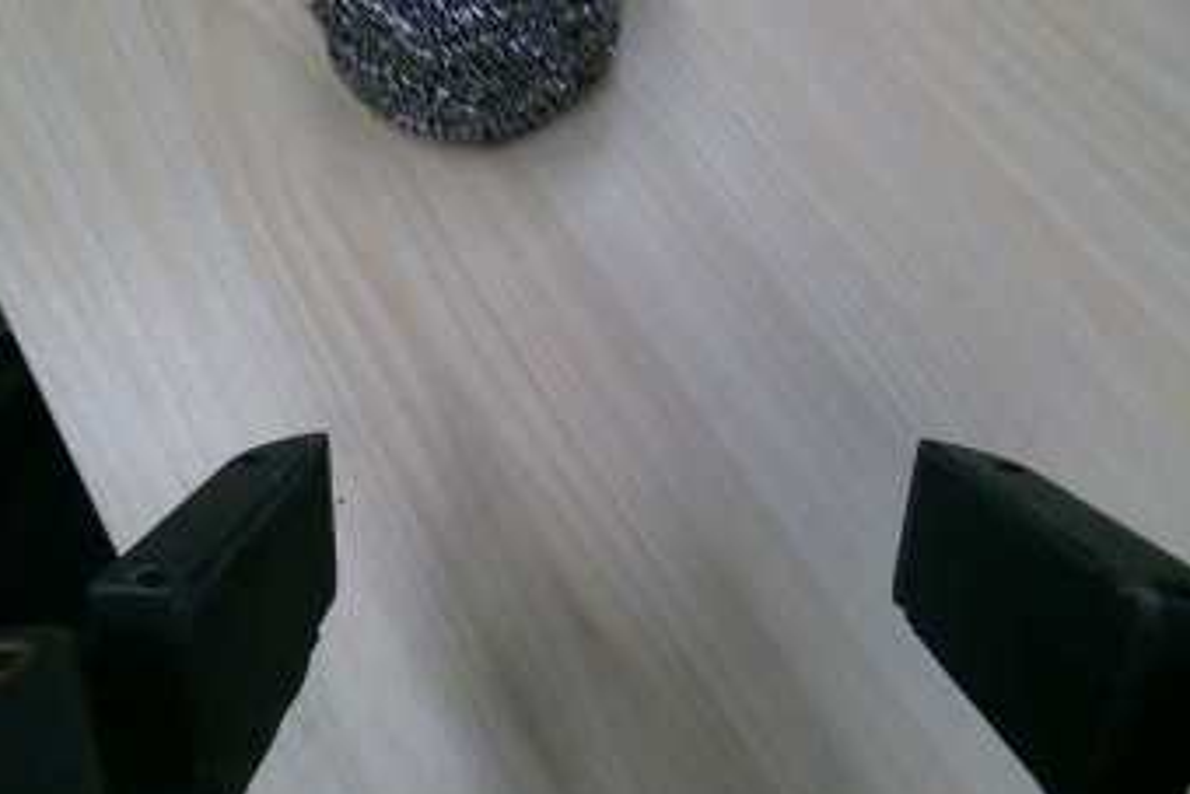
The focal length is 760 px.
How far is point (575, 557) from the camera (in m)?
0.139
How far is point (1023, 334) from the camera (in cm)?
14.4
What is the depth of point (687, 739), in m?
0.132
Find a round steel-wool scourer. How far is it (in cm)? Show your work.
Position in the image: (467, 68)
Opposite edges: (337, 71), (603, 71)
Size in pixels = 603 - 337 = 266 px
Actual size: about 5.4 cm
Depth = focal length * actual size / size in pixels = 760 * 5.4 / 266 = 15.4 cm
